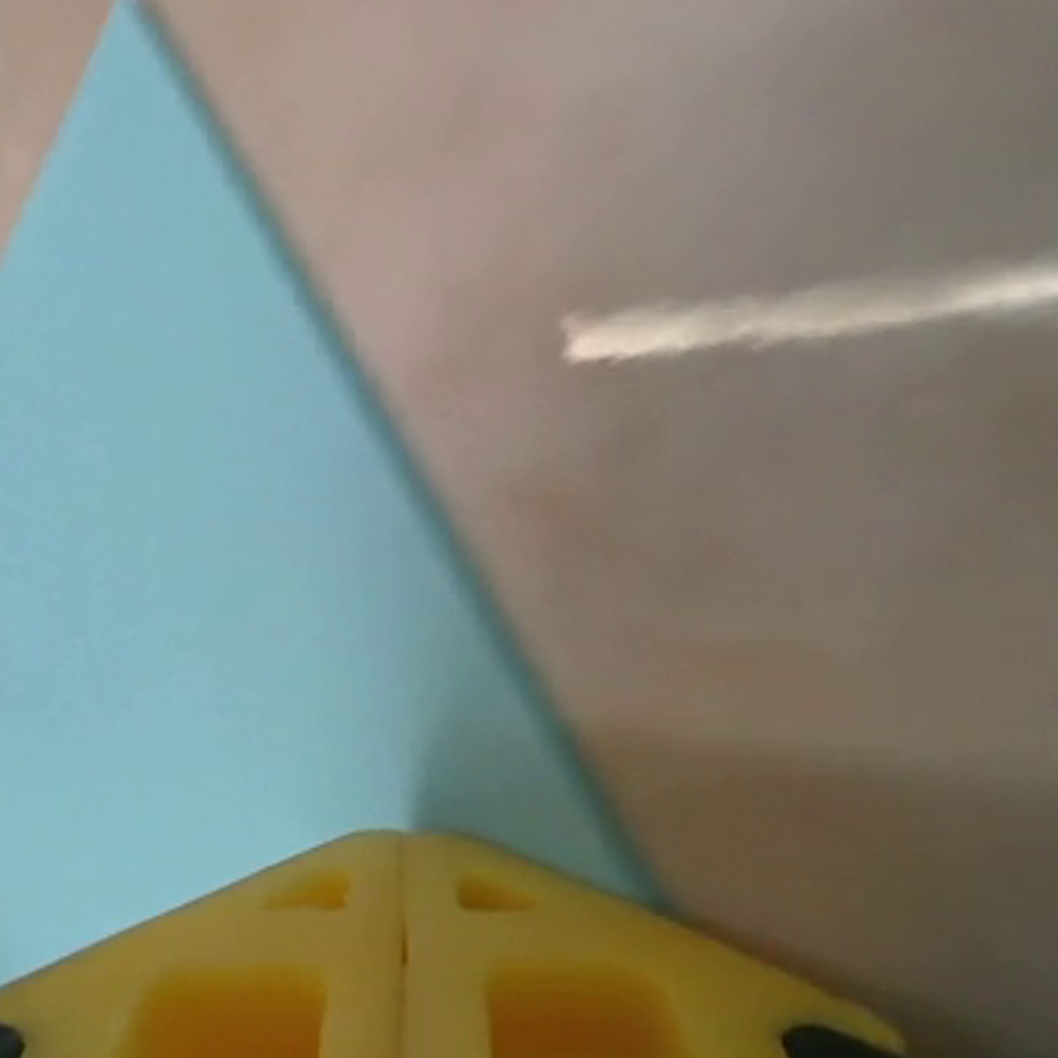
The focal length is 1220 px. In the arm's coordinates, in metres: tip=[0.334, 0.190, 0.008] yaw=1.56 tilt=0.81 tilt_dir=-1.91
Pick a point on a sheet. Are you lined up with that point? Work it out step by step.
Sheet: at (162, 610)
Going straight down, the gripper lands at: (439, 879)
Gap right in the image ≈ -0.035 m
Gap up in the image ≈ 0.014 m
Image right, in the arm's axes = (cos(yaw), sin(yaw)) = (cos(1.56), sin(1.56)) = (0.011, 1.000)
Image up, in the arm's axes = (-sin(yaw), cos(yaw)) = (-1.000, 0.011)
Move = gap right × image right + gap up × image up = -0.035 × (0.011, 1.000) + 0.014 × (-1.000, 0.011) = (-0.014, -0.035) m
Goal = tip + move = (0.334, 0.190) + (-0.014, -0.035) = (0.320, 0.155) m
Length of the move = √((-0.014)² + (-0.035)²) = 0.038 m
Lined up (within 0.02 m)? 0.038 ≥ 0.02, so no
